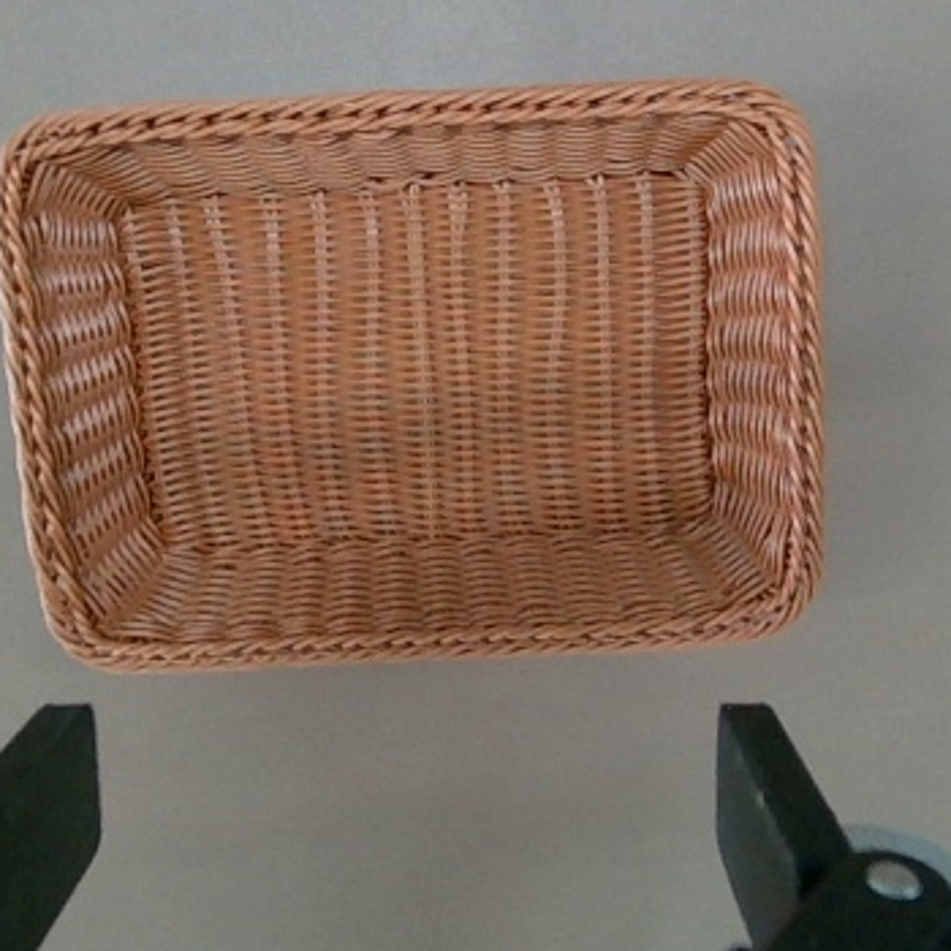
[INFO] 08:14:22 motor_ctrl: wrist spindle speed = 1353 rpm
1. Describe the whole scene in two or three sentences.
An empty, rectangular woven basket in an orange-brown colour rests on a plain greyish surface. Two dark gripper fingers reach in from the bottom corners, held apart. Part of something pale and rounded shows behind the finger at the lower right.
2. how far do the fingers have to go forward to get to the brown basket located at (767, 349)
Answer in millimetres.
~299 millimetres.
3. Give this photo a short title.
Empty Wicker Basket Below a Gripper
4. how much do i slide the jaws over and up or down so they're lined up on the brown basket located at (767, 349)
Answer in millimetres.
Right 137 millimetres / up 28 millimetres.
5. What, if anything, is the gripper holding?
Nothing
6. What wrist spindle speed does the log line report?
The log line reports a wrist spindle speed of 1353 rpm.
